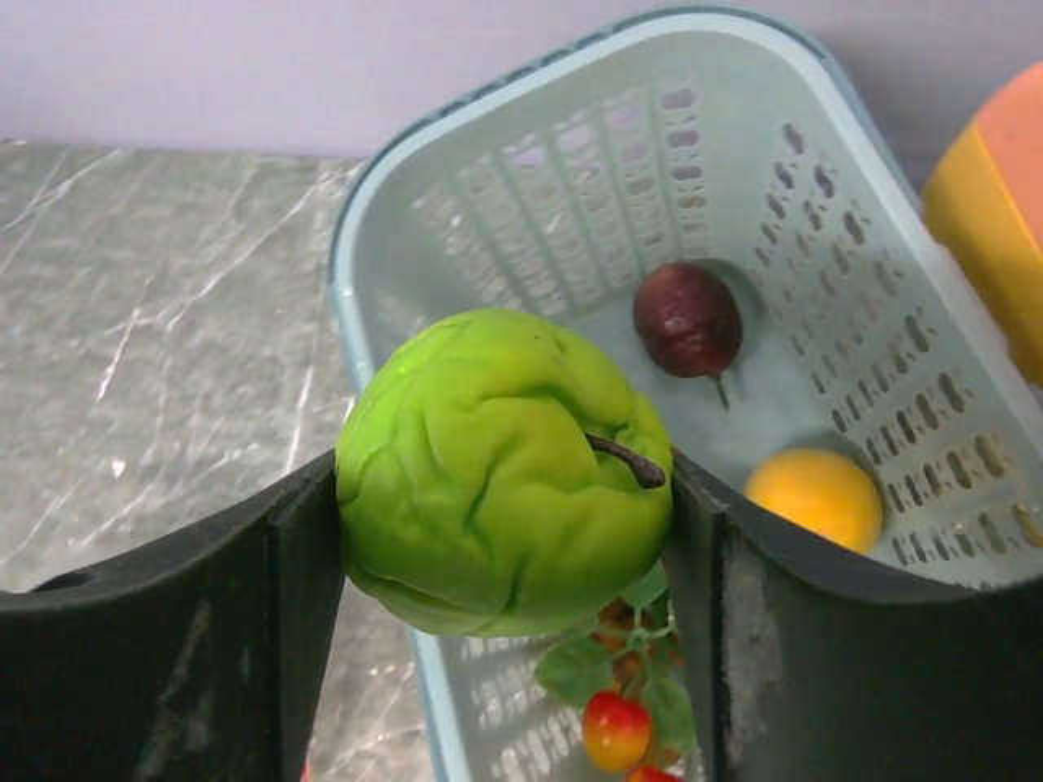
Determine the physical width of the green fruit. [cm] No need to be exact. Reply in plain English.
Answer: In reality, the green fruit is 6 cm wide.
